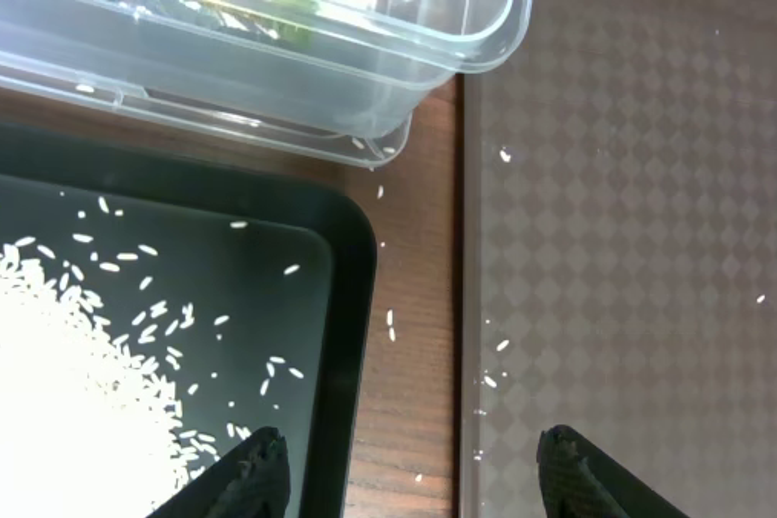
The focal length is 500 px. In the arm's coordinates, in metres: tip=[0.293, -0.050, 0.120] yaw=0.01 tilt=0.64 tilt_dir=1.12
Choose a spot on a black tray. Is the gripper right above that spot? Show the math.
Black tray: at (43, 173)
Spot straight below the gripper: (313, 384)
Error right in the image ≈ -0.106 m
Error up in the image ≈ 0.081 m
Image right, in the arm's axes = (cos(yaw), sin(yaw)) = (cos(0.01), sin(0.01)) = (1.000, 0.010)
Image up, in the arm's axes = (-sin(yaw), cos(yaw)) = (-0.010, 1.000)
Move = error right × image right + error up × image up = -0.106 × (1.000, 0.010) + 0.081 × (-0.010, 1.000) = (-0.107, 0.080) m
Goal = tip + move = (0.293, -0.050) + (-0.107, 0.080) = (0.186, 0.030) m
Length of the move = √((-0.107)² + 0.080²) = 0.134 m
Lined up (within 0.02 m)? 0.134 ≥ 0.02, so no
